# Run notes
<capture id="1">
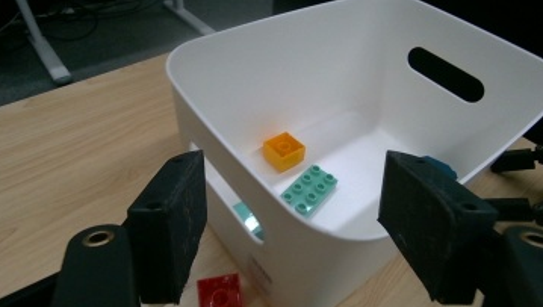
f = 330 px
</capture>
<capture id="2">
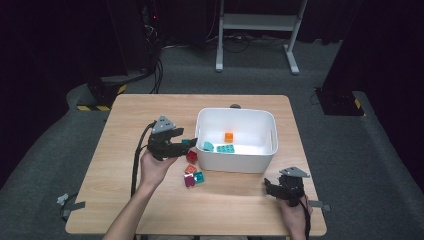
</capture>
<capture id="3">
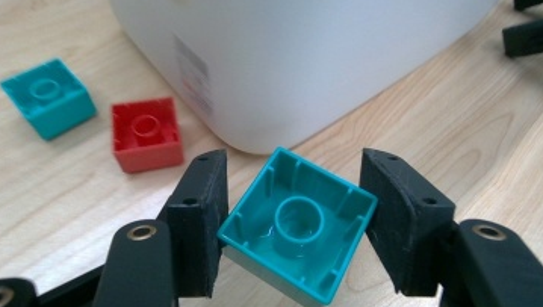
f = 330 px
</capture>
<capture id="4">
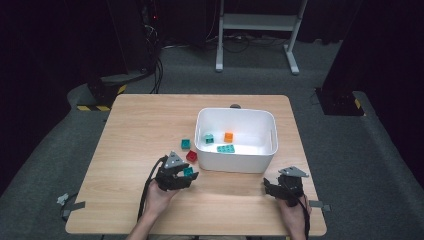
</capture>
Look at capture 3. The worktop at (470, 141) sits 212 mm from the camera.
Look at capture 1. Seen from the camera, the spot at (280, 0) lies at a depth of 1349 mm.
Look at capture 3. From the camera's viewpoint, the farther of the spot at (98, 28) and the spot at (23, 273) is the spot at (98, 28).
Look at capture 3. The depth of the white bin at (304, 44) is 113 mm.
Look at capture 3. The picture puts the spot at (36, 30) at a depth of 220 mm.
